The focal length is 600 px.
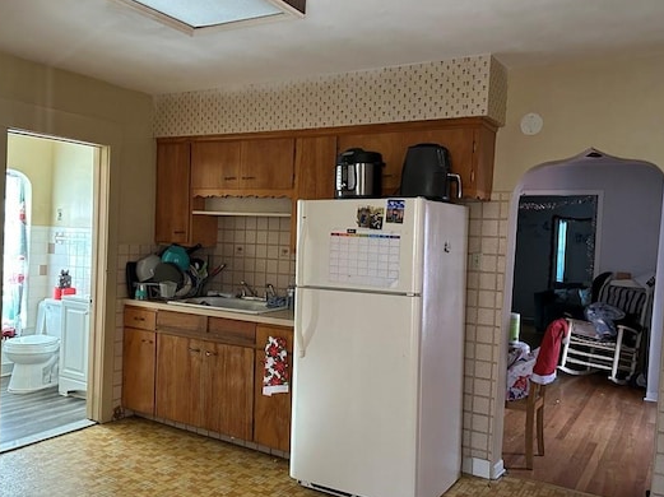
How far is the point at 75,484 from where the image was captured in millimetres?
3146

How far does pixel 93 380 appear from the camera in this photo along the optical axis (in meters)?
4.14

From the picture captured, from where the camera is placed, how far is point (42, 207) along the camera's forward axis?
5.32 metres

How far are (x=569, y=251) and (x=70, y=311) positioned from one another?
6.10 m

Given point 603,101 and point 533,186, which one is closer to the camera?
point 603,101

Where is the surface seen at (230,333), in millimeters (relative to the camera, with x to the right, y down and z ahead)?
(-637, 529, 3744)

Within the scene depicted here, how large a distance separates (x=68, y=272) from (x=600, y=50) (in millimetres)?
4443

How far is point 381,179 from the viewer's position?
11.2ft

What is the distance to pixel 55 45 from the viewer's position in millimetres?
3207

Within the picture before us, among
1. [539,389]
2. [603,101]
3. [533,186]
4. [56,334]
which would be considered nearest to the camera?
[603,101]

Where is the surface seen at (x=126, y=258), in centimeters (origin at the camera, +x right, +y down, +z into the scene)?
(-146, 7, 424)

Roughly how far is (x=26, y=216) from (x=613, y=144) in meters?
4.63

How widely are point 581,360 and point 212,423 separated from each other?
4142 millimetres

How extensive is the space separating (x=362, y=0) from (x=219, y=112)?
6.09ft

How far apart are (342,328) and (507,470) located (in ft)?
4.75

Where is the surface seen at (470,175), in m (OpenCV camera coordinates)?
(0.74, -0.39, 3.23)

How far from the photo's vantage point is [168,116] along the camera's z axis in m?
4.32

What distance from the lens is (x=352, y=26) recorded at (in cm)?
277

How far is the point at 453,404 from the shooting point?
328cm

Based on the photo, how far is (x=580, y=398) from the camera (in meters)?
5.38

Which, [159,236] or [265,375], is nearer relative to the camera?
[265,375]

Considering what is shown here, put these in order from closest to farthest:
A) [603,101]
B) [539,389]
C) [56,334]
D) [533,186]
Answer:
[603,101] < [539,389] < [56,334] < [533,186]

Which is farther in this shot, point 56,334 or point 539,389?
point 56,334
